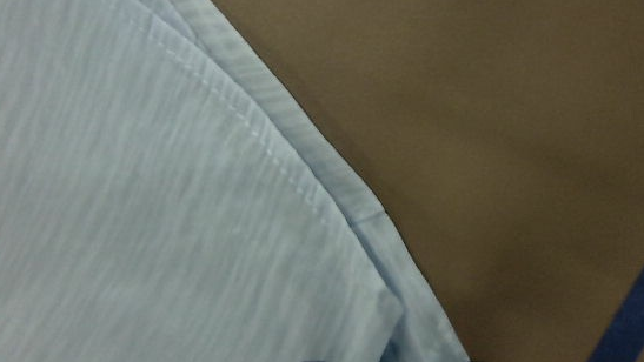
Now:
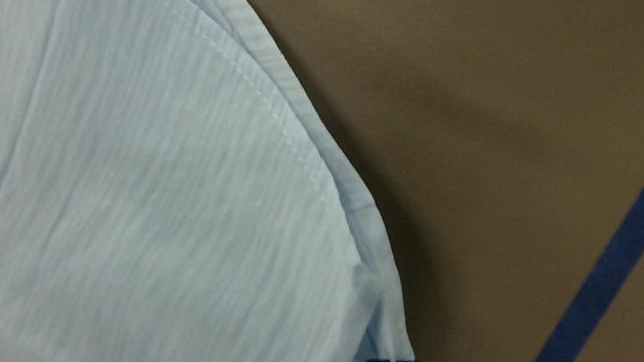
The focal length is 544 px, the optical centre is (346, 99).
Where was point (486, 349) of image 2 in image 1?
out of view
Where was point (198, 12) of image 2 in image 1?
[151, 16]
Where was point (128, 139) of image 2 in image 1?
[70, 162]
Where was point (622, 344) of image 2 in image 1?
out of view
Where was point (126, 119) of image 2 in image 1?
[67, 139]
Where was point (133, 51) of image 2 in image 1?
[75, 60]
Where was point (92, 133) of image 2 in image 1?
[27, 155]
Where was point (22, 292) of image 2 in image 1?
out of view
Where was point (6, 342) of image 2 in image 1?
out of view
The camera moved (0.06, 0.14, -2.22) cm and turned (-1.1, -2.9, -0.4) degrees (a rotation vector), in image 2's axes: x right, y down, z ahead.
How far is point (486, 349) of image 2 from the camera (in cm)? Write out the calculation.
In image 1: out of view, so can't triangulate
Estimated depth ≈ 18.0 cm
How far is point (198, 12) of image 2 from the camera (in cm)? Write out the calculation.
In image 1: (151, 16)
Lens distortion: small
Corrected for the turn = (151, 16) rotated by (1.1, 2.9, 0.4) degrees = (182, 5)
Shift in x = 182 - 198 = -16 px
Pixels from centre = 182 - 346 = -164 px
Depth = (focal length × move right - pixels from centre × move ahead) / shift = (544 × 0.06 - (-164) × (-2.22)) / (-16) = (32.64 - 364.08) / (-16) = -331.44 / (-16) = 20.7 cm
